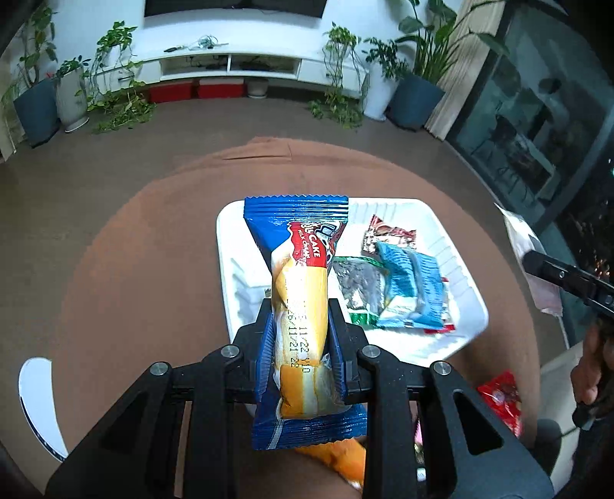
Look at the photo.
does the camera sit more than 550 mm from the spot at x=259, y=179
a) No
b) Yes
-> a)
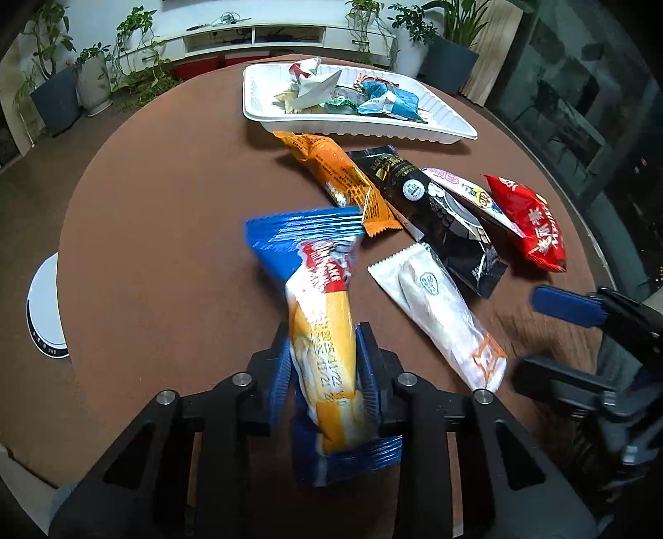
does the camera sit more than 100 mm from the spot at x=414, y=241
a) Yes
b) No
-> a)
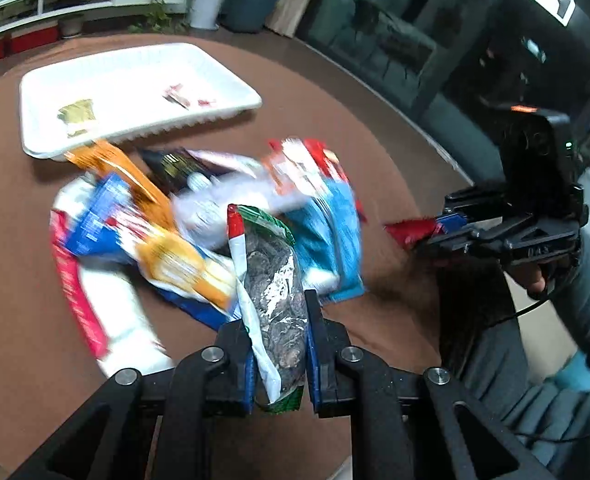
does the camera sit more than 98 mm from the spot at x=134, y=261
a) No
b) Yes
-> b)
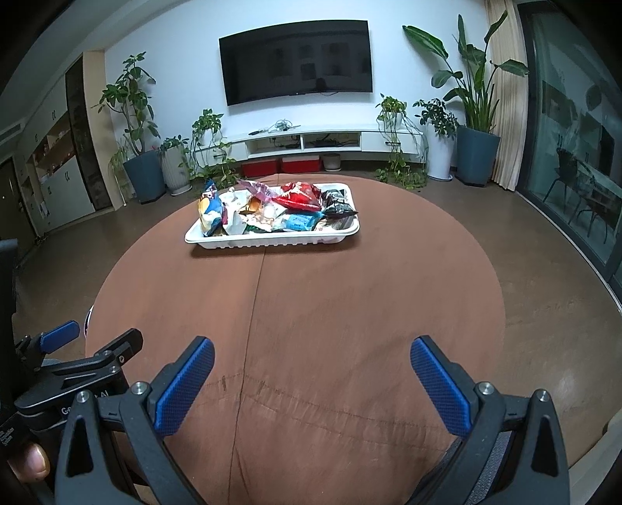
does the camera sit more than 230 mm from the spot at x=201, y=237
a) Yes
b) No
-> a)
